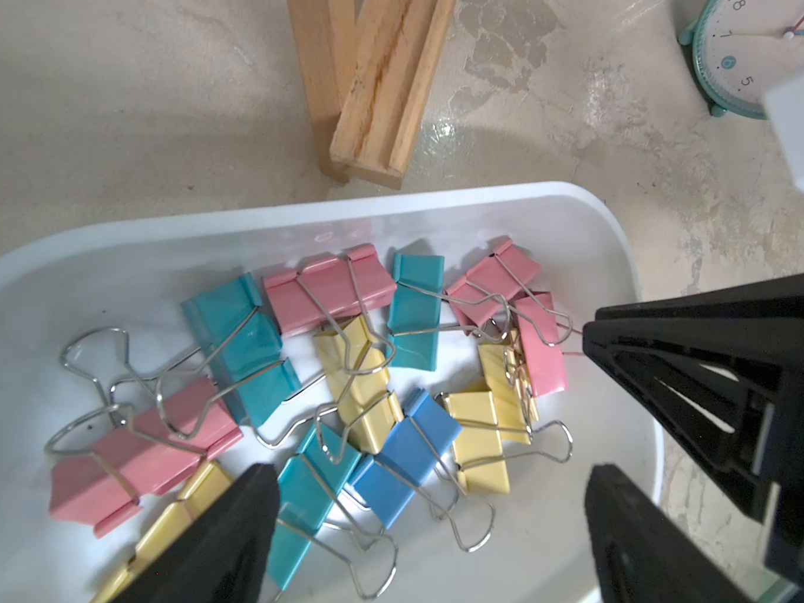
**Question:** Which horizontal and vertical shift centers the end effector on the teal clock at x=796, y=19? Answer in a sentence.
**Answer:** Adjust 10.2in right and 4.1in up.

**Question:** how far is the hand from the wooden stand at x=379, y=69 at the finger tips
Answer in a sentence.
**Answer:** The wooden stand at x=379, y=69 is 5.1in away.

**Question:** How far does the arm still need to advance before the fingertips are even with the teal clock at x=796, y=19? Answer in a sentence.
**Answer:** The teal clock at x=796, y=19 is 10.3in ahead.

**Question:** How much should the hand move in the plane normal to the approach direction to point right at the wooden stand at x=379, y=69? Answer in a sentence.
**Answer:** Move the gripper 0.8in left and 3.2in up.

